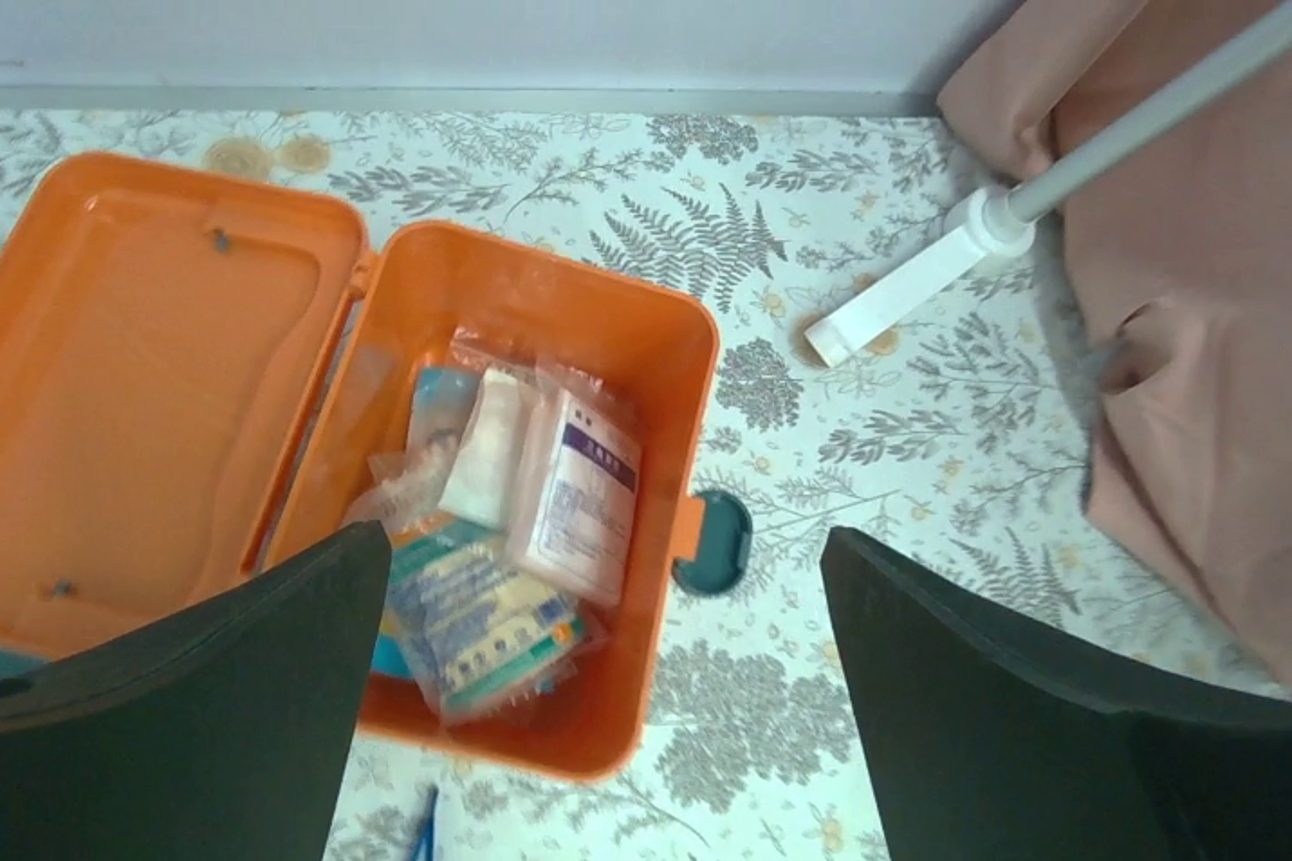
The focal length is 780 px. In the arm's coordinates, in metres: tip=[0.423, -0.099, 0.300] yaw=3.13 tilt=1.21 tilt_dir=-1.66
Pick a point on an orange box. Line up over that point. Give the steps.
Orange box: at (87, 486)
Spot straight below the gripper: (509, 639)
Offset right in the picture ≈ -0.182 m
Offset up in the picture ≈ 0.055 m
Picture right, in the arm's axes = (cos(yaw), sin(yaw)) = (cos(3.13), sin(3.13)) = (-1.000, 0.012)
Picture up, in the arm's axes = (-sin(yaw), cos(yaw)) = (-0.012, -1.000)
Move = offset right * picture right + offset up * picture up = -0.182 * (-1.000, 0.012) + 0.055 * (-0.012, -1.000) = (0.181, -0.057) m
Goal = tip + move = (0.423, -0.099) + (0.181, -0.057) = (0.604, -0.156) m
Length of the move = sqrt(0.181^2 + (-0.057)^2) = 0.190 m
Lined up before the move (within 0.02 m)? 0.190 >= 0.02, so no
